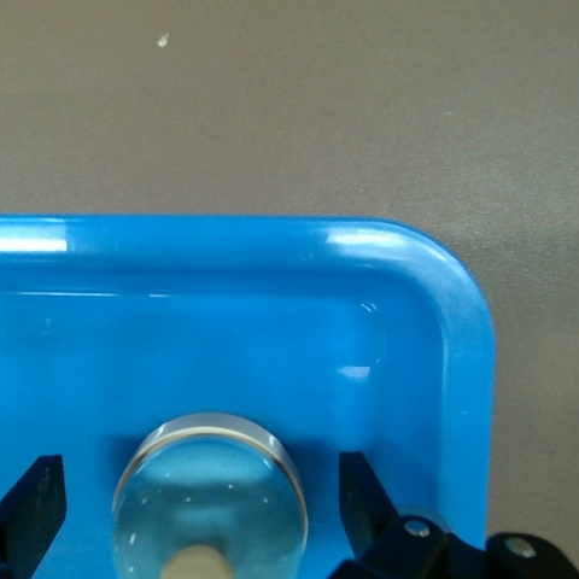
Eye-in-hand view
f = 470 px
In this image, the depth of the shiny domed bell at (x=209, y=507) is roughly 130mm.
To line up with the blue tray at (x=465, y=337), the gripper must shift right.
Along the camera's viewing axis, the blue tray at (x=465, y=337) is 126mm out.
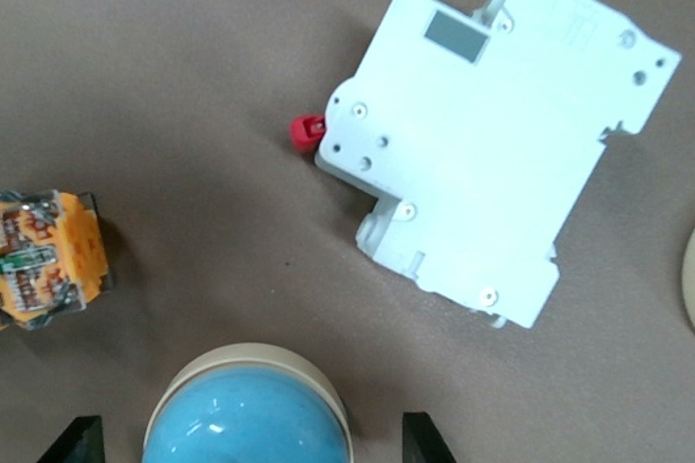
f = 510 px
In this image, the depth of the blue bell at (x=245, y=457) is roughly 126mm.
